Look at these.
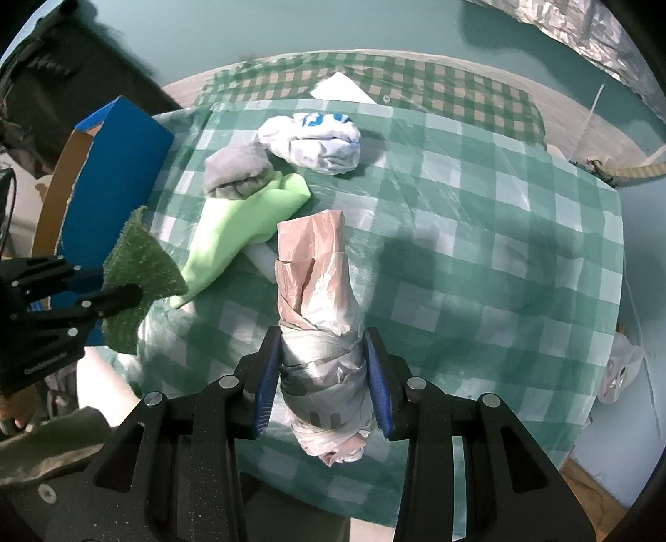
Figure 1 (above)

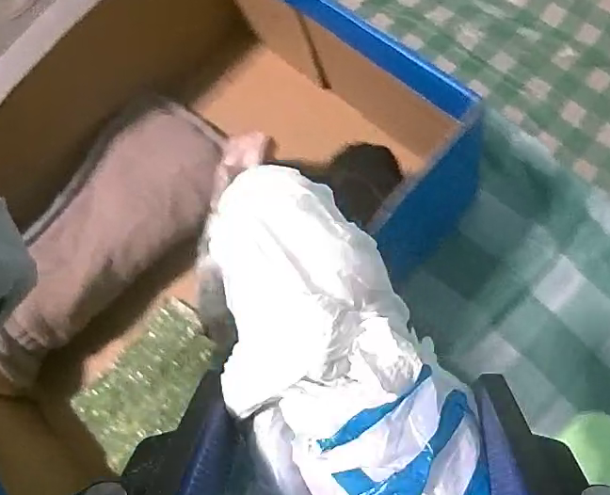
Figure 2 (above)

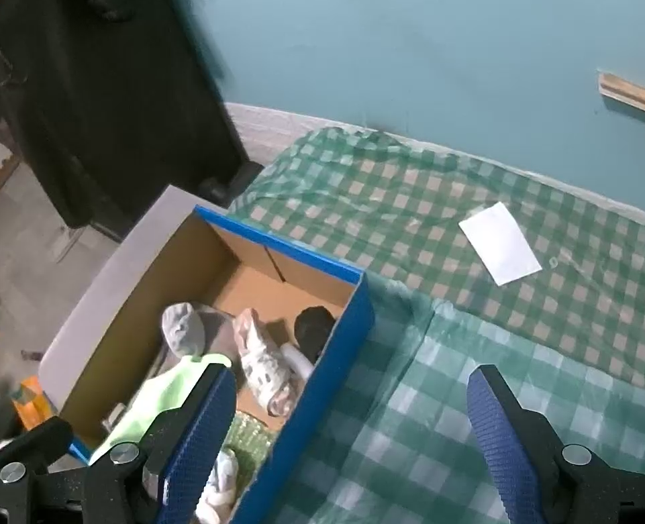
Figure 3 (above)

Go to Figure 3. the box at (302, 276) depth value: 0.468 metres
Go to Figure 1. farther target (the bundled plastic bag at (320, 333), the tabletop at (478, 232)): the tabletop
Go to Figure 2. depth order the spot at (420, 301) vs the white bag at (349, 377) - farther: the spot at (420, 301)
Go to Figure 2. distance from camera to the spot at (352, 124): 0.372 metres
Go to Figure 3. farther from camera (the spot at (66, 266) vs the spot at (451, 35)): the spot at (66, 266)
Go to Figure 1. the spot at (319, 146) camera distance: 0.177 metres
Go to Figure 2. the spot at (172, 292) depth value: 0.367 metres
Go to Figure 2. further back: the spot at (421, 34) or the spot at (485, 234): the spot at (421, 34)
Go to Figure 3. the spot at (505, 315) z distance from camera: 0.766 metres
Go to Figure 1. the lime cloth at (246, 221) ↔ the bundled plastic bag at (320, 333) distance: 0.147 metres
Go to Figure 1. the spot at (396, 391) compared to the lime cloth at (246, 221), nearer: the spot at (396, 391)
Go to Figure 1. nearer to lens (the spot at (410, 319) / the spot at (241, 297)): the spot at (410, 319)
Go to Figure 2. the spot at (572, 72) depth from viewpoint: 0.707 metres
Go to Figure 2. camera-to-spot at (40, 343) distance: 0.334 metres
